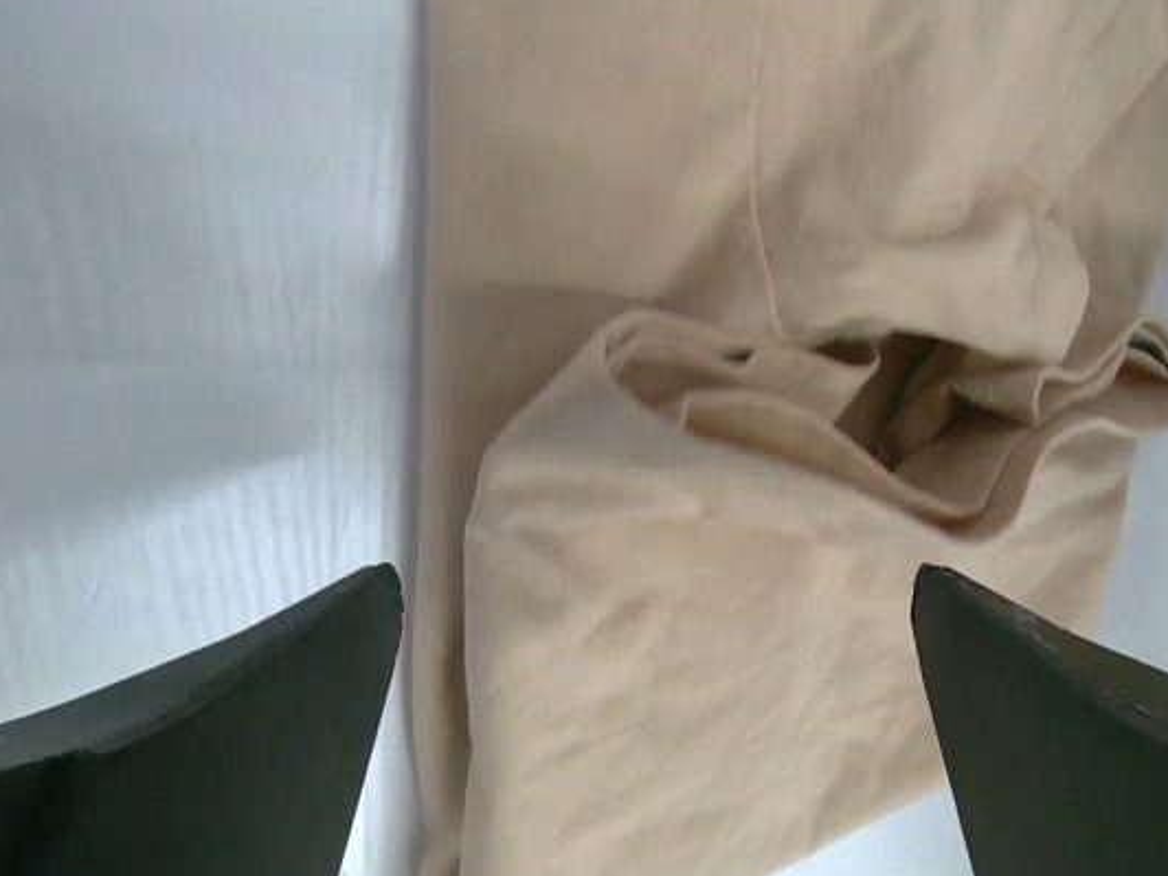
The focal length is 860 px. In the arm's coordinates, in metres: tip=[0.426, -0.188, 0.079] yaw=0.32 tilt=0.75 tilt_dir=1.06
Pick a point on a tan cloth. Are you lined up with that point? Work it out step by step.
Tan cloth: pixel (914, 154)
Where the gripper would land if it went straight down: (536, 508)
Offset right in the image ≈ 0.113 m
Offset up in the image ≈ 0.068 m
Image right, in the arm's axes = (cos(yaw), sin(yaw)) = (cos(0.32), sin(0.32)) = (0.949, 0.315)
Image up, in the arm's axes = (-sin(yaw), cos(yaw)) = (-0.315, 0.949)
Move = offset right · image right + offset up · image up = 0.113 · (0.949, 0.315) + 0.068 · (-0.315, 0.949) = (0.086, 0.100) m
Target = tip + move = (0.426, -0.188) + (0.086, 0.100) = (0.512, -0.088) m
Distance to move = √(0.086² + 0.100²) = 0.132 m
Lined up (within 0.02 m)? 0.132 ≥ 0.02, so no
